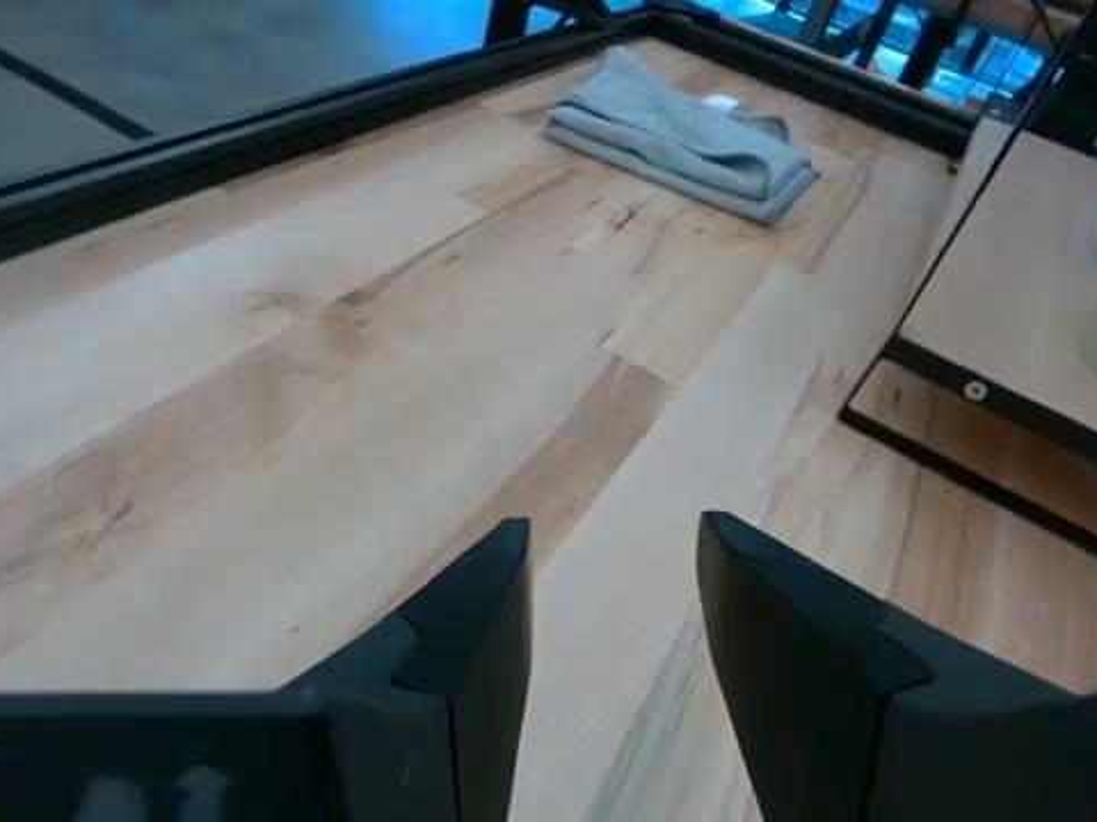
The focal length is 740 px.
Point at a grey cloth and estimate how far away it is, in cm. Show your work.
Pixel: (716, 156)
Endpoints: (576, 88), (805, 186)
Apparent span = sqrt((805 - 576)^2 + (186 - 88)^2) = 249 px
Physical span ≈ 16.4 cm
Depth = focal length * physical span / apparent span = 740 * 16.4 / 249 = 48.7 cm
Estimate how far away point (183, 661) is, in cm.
18.0
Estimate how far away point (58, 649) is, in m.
0.175
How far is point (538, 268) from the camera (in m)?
0.348
